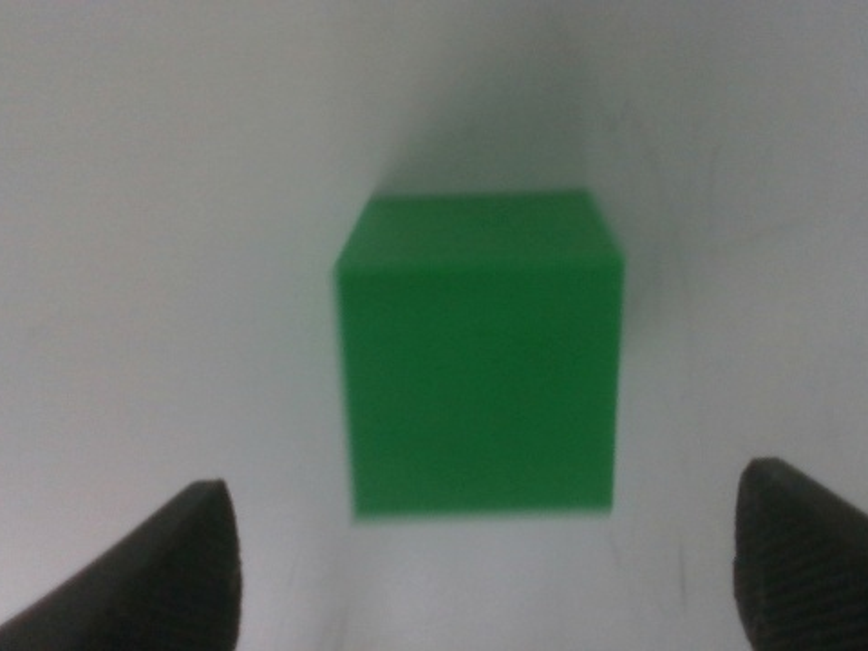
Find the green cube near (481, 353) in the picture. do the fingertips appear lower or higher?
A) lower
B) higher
A
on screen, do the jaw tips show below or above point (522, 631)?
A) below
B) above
B
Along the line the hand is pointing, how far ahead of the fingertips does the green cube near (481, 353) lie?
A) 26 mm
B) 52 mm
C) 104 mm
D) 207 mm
A
